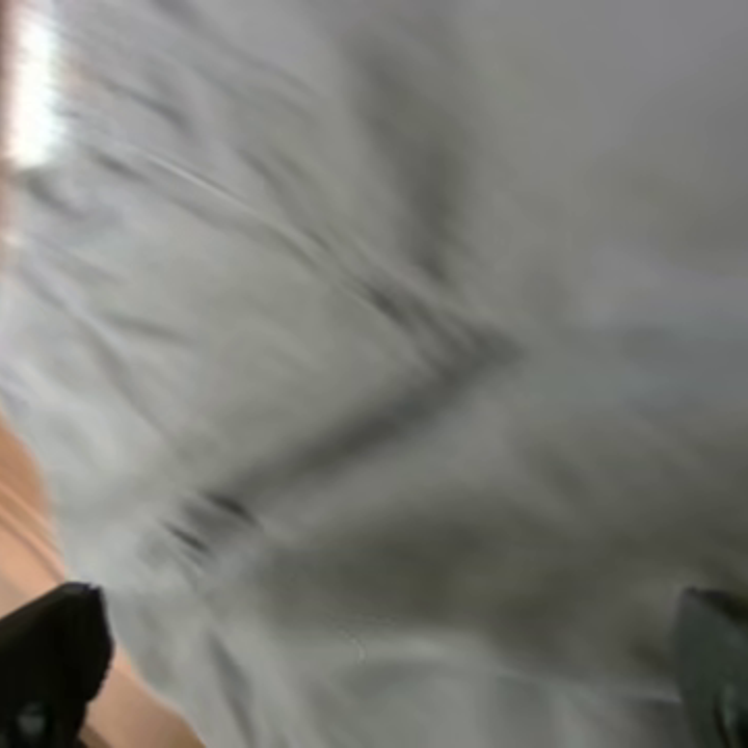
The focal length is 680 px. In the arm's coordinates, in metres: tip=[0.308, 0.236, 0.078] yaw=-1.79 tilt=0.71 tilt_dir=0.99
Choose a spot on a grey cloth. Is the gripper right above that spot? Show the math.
Grey cloth: at (514, 323)
Spot straight below the gripper: (620, 462)
Error right in the picture: about -0.030 m
Error up in the picture: about 0.031 m
Picture right, in the arm's axes = (cos(yaw), sin(yaw)) = (cos(-1.79), sin(-1.79)) = (-0.217, -0.976)
Picture up, in the arm's axes = (-sin(yaw), cos(yaw)) = (0.976, -0.217)
Move = error right * picture right + error up * picture up = -0.030 * (-0.217, -0.976) + 0.031 * (0.976, -0.217) = (0.037, 0.023) m
Target = tip + move = (0.308, 0.236) + (0.037, 0.023) = (0.345, 0.259) m
Length of the move = sqrt(0.037^2 + 0.023^2) = 0.044 m
Lined up (within 0.02 m)? 0.044 >= 0.02, so no
